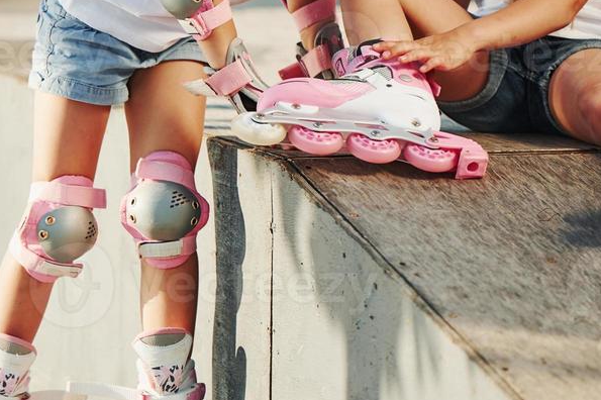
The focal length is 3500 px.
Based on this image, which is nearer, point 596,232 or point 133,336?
point 596,232

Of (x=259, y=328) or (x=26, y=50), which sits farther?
(x=26, y=50)

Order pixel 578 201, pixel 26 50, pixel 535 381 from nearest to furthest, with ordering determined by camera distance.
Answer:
pixel 535 381
pixel 578 201
pixel 26 50

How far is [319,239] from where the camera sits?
6.58m

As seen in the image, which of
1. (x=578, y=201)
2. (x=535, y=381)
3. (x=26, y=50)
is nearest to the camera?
(x=535, y=381)

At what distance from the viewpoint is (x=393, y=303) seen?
20.5 ft

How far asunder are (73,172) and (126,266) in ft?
2.70

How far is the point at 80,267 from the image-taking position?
7.23m

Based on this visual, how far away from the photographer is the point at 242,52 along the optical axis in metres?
6.88

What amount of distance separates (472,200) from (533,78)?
87 centimetres

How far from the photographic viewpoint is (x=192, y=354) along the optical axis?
7.40 m

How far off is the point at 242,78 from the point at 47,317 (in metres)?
2.13

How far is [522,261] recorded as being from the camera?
6.44 meters

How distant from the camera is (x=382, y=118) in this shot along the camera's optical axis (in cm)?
679

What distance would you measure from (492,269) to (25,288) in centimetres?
126

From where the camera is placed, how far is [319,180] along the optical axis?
6.69 m

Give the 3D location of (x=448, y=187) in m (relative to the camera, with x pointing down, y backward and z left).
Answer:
(-0.02, -6.86, -0.29)

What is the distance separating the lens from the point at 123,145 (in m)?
7.81

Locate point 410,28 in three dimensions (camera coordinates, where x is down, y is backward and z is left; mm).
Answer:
(-370, -7557, -238)

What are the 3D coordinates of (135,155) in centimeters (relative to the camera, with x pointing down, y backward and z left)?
(-9, -718, 34)

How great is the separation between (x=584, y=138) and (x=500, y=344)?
154cm

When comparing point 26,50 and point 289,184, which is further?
point 26,50

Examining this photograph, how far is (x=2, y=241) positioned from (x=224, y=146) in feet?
6.38
